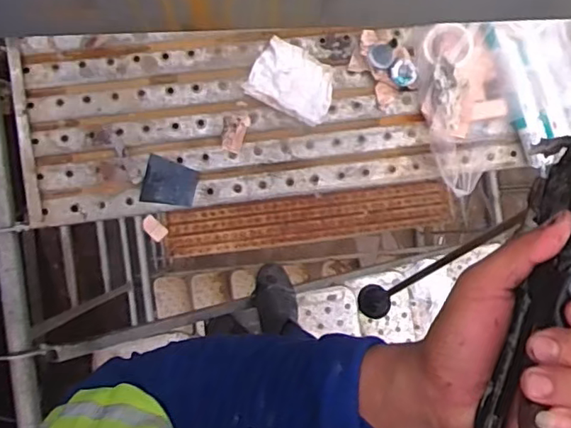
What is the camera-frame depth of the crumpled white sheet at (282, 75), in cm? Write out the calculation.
Edge pixels: (253, 63), (331, 102)
Real span parallel to the image plane ≈ 16.9 cm
Apparent span = sqrt((331 - 253)^2 + (102 - 63)^2) = 87 px
Focal length ≈ 560 px
Depth = focal length * real span / apparent span = 560 * 16.9 / 87 = 108.8 cm
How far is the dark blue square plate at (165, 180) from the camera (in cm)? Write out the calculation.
Edge pixels: (142, 178), (195, 192)
Real span parallel to the image plane ≈ 10.5 cm
Apparent span = sqrt((195 - 142)^2 + (192 - 178)^2) = 55 px
Depth = focal length * real span / apparent span = 560 * 10.5 / 55 = 106.9 cm
